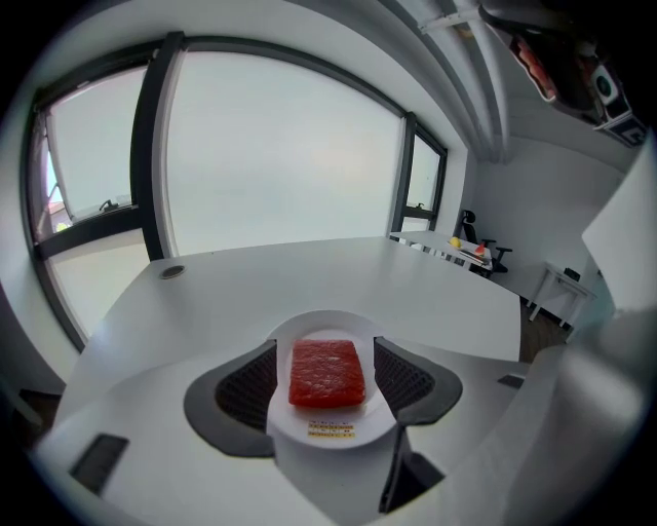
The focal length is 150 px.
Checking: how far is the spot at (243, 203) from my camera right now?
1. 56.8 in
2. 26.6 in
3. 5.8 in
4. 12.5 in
2
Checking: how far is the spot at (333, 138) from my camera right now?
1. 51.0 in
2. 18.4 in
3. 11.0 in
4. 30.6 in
4
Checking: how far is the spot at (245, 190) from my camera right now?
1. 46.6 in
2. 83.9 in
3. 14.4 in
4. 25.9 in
4
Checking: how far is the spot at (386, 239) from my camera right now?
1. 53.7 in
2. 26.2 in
2
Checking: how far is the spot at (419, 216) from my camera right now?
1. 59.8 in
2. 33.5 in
1
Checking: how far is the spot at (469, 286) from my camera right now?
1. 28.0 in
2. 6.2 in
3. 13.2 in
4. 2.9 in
3
